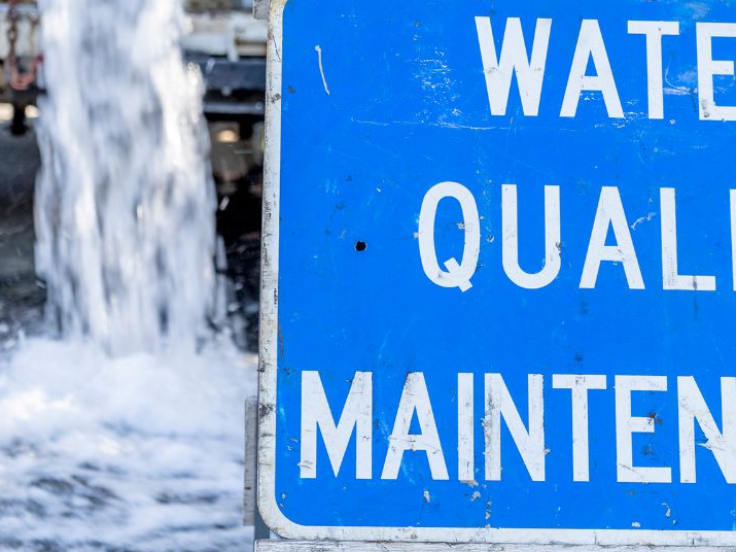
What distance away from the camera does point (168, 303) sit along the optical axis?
9.89 m

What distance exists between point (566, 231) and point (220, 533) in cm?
265

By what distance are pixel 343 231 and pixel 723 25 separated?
20.3 inches

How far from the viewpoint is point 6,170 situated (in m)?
15.4

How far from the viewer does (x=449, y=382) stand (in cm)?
387

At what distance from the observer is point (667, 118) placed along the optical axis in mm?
4026

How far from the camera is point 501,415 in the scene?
3.86 meters

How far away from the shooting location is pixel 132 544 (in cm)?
639

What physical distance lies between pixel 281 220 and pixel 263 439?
0.27m

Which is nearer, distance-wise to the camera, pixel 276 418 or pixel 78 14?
pixel 276 418

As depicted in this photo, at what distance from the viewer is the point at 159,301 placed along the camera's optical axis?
388 inches

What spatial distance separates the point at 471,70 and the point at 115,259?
585cm

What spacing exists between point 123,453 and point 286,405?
12.2 ft

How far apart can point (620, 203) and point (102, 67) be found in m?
6.17

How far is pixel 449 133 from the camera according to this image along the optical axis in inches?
157

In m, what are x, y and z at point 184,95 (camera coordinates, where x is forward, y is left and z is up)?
(10.31, 0.53, 0.53)

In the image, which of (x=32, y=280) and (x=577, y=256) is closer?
(x=577, y=256)

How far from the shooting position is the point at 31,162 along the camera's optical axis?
630 inches

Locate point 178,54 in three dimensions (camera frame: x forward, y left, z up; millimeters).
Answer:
(10244, 548, 641)

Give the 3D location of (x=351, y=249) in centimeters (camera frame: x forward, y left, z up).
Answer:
(393, 2, 3)

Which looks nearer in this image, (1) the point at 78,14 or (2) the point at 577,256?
(2) the point at 577,256
